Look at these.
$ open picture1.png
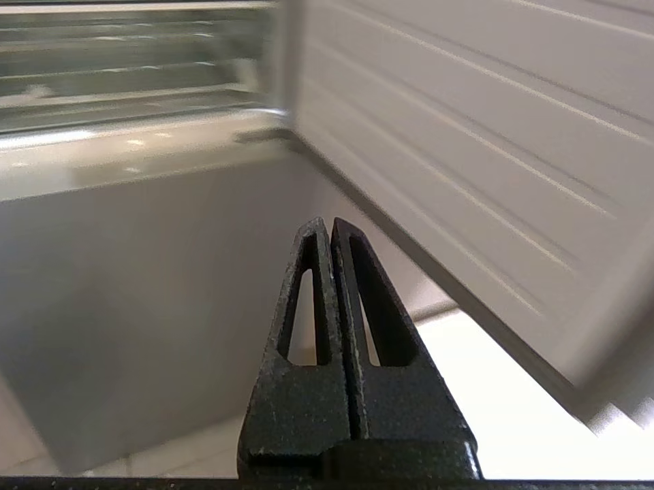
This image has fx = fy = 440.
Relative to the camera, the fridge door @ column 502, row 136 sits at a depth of thirty-seven centimetres.
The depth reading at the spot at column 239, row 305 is eighty-eight centimetres.
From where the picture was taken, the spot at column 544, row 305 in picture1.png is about thirty-nine centimetres away.
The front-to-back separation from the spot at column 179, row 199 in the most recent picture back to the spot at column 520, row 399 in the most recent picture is sixty-six centimetres.
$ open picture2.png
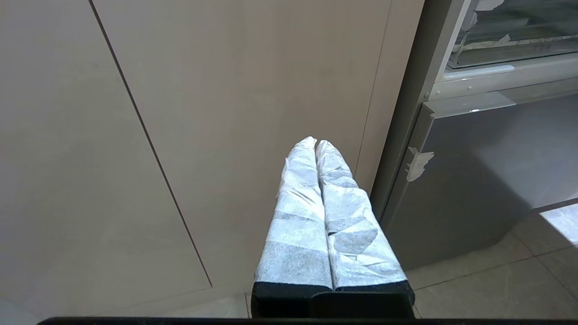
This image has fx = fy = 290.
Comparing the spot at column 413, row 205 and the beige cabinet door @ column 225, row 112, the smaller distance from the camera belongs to the beige cabinet door @ column 225, row 112.
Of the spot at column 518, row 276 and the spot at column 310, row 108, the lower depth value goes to the spot at column 310, row 108.
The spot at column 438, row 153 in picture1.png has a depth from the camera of forty-three centimetres.
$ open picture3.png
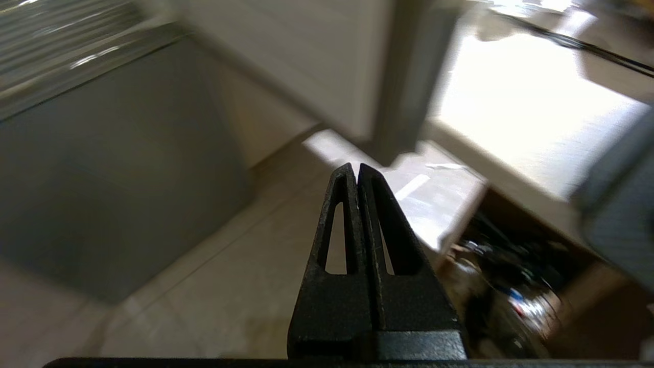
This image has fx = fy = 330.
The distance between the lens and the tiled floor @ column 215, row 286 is one hundred twelve centimetres.
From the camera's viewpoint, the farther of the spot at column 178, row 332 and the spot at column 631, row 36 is the spot at column 178, row 332.
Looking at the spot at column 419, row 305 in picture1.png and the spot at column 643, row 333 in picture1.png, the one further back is the spot at column 419, row 305 in picture1.png.
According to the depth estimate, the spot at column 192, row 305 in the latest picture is one hundred nine centimetres from the camera.
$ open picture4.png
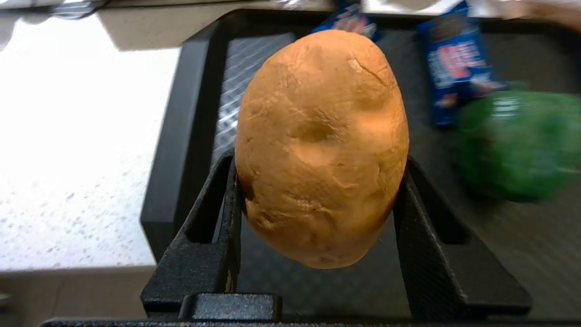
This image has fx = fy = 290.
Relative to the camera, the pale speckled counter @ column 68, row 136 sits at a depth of twenty-seven centimetres.
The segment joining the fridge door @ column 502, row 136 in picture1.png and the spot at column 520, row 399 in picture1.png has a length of one hundred eighteen centimetres.
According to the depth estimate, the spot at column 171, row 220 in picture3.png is ninety-nine centimetres from the camera.
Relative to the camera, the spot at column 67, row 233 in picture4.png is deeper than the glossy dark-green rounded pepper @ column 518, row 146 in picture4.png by four centimetres.
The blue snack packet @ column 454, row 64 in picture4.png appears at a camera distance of twenty-five centimetres.
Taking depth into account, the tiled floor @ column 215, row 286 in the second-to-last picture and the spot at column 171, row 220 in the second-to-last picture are twenty-nine centimetres apart.
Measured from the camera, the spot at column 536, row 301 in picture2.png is one hundred nine centimetres away.
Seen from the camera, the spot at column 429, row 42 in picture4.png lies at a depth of twenty-seven centimetres.
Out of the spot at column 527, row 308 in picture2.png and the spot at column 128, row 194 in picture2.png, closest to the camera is the spot at column 128, row 194 in picture2.png.
